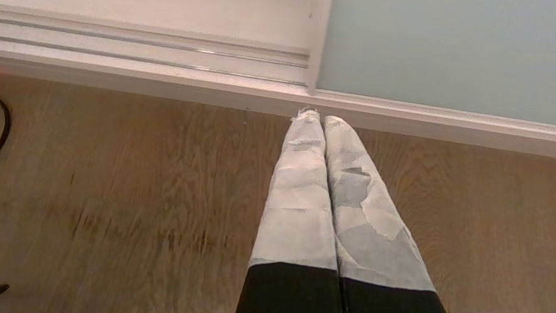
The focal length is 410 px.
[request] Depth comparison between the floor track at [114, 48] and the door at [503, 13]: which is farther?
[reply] The floor track.
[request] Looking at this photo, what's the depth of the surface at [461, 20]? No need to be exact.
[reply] 547 mm.
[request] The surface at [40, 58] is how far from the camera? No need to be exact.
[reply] 773 mm or so.
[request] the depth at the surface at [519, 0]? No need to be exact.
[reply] The camera is 506 mm from the surface at [519, 0].
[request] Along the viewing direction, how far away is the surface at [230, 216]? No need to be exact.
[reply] About 725 mm.
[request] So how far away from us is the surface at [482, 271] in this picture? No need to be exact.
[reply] Roughly 706 mm from the viewpoint.
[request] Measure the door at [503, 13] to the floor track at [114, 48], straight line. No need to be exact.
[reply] About 649 mm apart.
